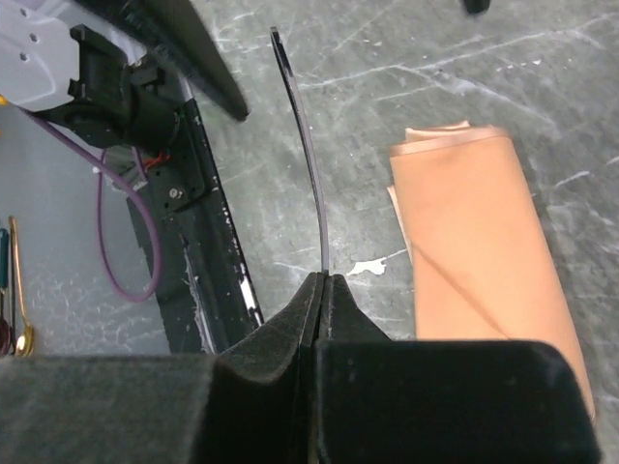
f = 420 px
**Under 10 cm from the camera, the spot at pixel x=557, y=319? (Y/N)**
N

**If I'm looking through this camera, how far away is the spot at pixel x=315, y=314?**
10.3 cm

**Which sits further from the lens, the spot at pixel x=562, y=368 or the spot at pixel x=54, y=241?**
The spot at pixel x=54, y=241

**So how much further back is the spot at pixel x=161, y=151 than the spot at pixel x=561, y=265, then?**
17.2 cm

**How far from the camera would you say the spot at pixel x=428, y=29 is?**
37.5 cm

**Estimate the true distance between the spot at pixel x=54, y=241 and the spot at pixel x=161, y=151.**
21.4 cm

